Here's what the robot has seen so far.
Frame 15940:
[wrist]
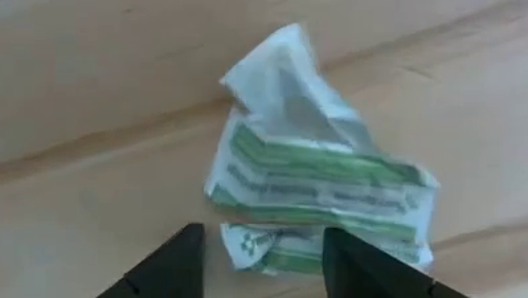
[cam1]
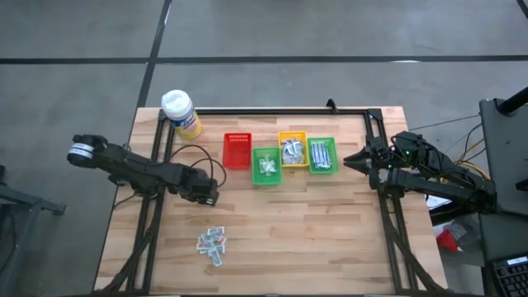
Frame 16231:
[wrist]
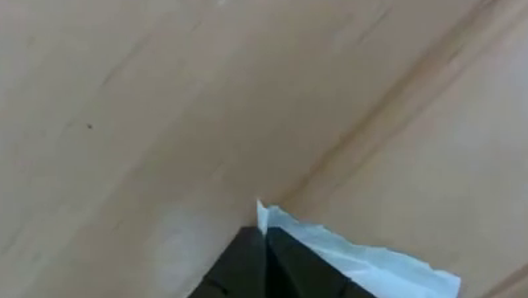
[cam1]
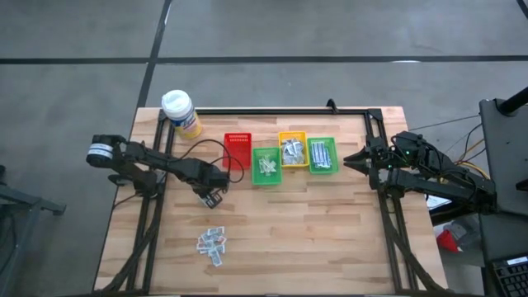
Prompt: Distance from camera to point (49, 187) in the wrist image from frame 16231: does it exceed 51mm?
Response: yes

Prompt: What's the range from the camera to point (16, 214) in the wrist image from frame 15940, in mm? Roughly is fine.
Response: 98mm, roughly.

